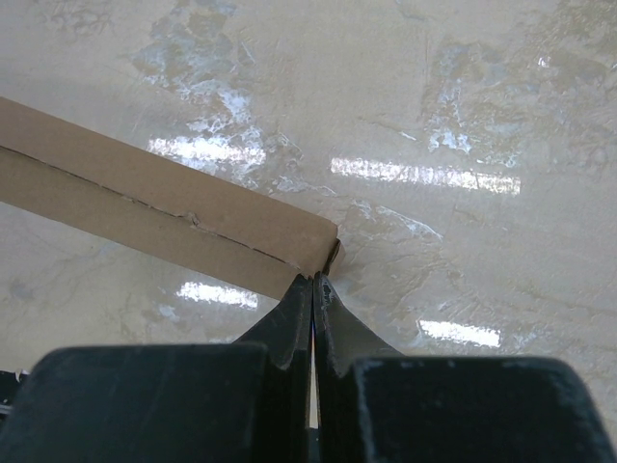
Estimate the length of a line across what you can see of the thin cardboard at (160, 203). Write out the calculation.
Physical size ≈ 4.3 cm
Opposite edges: (143, 251), (176, 163)
Size in pixels = √((176 − 143)² + (251 − 163)²) = 94 px
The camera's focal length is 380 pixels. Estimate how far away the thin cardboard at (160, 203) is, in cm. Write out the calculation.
Distance = focal length × physical size ÷ size in pixels = 380 × 4.3 ÷ 94 = 17.4 cm
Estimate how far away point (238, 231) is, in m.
0.15
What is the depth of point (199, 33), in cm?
28.8
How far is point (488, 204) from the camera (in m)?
0.27
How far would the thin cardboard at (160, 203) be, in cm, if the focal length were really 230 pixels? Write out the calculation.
Distance = focal length × physical size ÷ size in pixels = 230 × 4.3 ÷ 94 = 10.5 cm
